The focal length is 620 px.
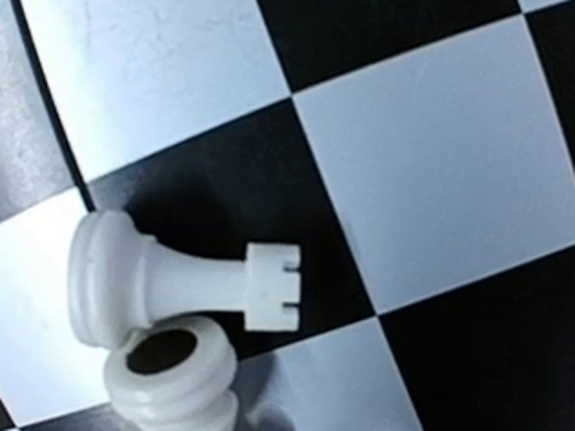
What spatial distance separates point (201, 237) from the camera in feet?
0.275

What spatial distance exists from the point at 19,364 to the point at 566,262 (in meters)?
0.085

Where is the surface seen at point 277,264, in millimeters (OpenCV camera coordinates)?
(-1, 6, 75)

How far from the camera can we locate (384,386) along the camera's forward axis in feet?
0.278

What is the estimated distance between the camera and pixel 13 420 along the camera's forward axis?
96 mm

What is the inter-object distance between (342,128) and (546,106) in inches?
1.05

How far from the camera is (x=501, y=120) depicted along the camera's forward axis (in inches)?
2.96

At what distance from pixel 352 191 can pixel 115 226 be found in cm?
3.0

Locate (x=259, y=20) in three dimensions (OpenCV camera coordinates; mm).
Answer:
(-4, -25, 77)

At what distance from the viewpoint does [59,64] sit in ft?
0.268

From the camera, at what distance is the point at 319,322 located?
84 millimetres

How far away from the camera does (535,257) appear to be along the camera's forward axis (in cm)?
7.8

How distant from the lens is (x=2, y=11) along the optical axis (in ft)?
0.267

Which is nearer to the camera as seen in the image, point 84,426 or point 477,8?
point 477,8

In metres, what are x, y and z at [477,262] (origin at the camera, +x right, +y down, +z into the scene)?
(0.025, 0.006, 0.079)

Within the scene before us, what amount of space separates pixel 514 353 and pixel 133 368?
5.2cm

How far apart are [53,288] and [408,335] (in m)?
0.053

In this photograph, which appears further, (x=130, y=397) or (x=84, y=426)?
(x=84, y=426)

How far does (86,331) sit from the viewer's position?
0.236 feet

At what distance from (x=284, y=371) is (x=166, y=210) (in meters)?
0.028
